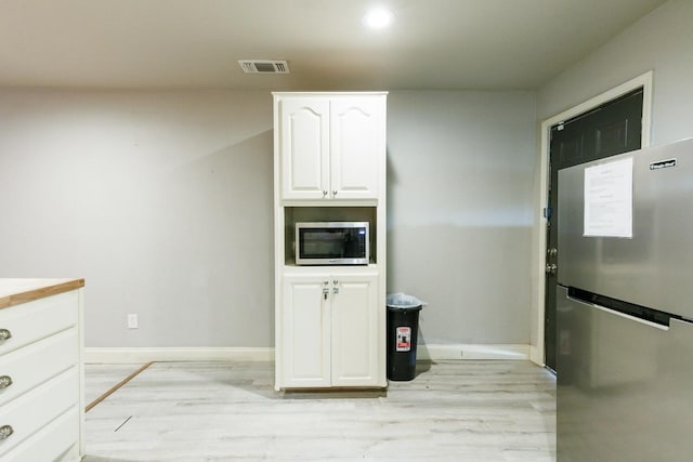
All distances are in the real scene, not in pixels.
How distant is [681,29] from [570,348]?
1.73m

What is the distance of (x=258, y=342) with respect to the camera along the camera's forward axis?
3006 millimetres

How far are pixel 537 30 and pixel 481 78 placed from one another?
0.69 meters

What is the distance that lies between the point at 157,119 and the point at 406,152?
7.45 ft

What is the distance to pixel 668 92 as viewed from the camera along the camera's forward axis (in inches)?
68.1

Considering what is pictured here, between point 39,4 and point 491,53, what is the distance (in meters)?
2.74

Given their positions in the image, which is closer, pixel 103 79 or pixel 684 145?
pixel 684 145

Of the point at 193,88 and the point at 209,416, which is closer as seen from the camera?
the point at 209,416

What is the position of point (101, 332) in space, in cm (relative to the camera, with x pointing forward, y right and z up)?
(297, -224, -93)

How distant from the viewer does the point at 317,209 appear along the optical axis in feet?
9.55

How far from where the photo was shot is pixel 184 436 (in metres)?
1.95

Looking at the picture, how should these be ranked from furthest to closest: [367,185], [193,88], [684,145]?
1. [193,88]
2. [367,185]
3. [684,145]

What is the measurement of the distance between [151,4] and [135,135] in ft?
4.85

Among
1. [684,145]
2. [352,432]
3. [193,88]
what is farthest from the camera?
[193,88]

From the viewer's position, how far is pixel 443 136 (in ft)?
9.73

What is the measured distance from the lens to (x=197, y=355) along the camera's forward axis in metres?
2.98

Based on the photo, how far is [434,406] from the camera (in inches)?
88.4

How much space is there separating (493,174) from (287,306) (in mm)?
2157

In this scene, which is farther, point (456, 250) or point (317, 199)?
point (456, 250)

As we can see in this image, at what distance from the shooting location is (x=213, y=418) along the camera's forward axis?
83.7 inches

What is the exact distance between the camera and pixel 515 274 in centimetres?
300

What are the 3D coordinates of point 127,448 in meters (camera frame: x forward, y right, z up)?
(1.85, -1.24, -1.24)

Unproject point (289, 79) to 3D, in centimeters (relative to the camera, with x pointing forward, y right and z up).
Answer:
(269, -47, 125)
